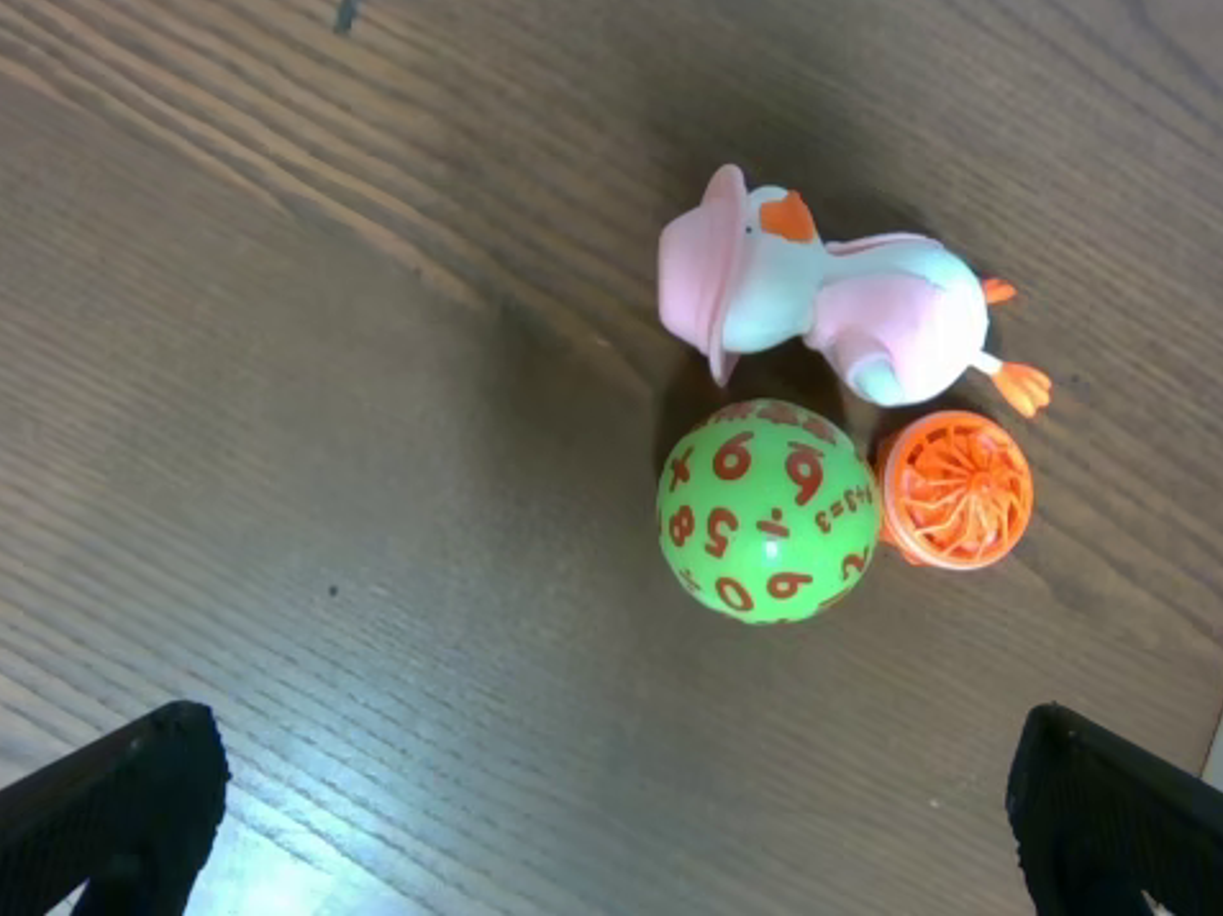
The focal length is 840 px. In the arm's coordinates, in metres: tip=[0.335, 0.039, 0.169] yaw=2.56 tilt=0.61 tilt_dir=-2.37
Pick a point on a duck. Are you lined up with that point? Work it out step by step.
Duck: at (880, 298)
Going straight down, the gripper lands at: (515, 632)
Error right in the picture ≈ 0.103 m
Error up in the picture ≈ 0.101 m
Picture right, in the arm's axes = (cos(yaw), sin(yaw)) = (cos(2.56), sin(2.56)) = (-0.836, 0.549)
Picture up, in the arm's axes = (-sin(yaw), cos(yaw)) = (-0.549, -0.836)
Move = error right · picture right + error up · picture up = 0.103 · (-0.836, 0.549) + 0.101 · (-0.549, -0.836) = (-0.142, -0.028) m
New position = tip + move = (0.335, 0.039) + (-0.142, -0.028) = (0.193, 0.011) m
Length of the move = √((-0.142)² + (-0.028)²) = 0.145 m
Lined up (within 0.02 m)? 0.145 ≥ 0.02, so no
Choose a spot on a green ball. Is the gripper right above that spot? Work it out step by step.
Green ball: at (770, 509)
Going straight down, the gripper lands at: (515, 632)
Error right in the picture ≈ 0.062 m
Error up in the picture ≈ 0.037 m
Picture right, in the arm's axes = (cos(yaw), sin(yaw)) = (cos(2.56), sin(2.56)) = (-0.836, 0.549)
Picture up, in the arm's axes = (-sin(yaw), cos(yaw)) = (-0.549, -0.836)
Move = error right · picture right + error up · picture up = 0.062 · (-0.836, 0.549) + 0.037 · (-0.549, -0.836) = (-0.072, 0.003) m
New position = tip + move = (0.335, 0.039) + (-0.072, 0.003) = (0.263, 0.042) m
Length of the move = √((-0.072)² + 0.003²) = 0.072 m
Lined up (within 0.02 m)? 0.072 ≥ 0.02, so no
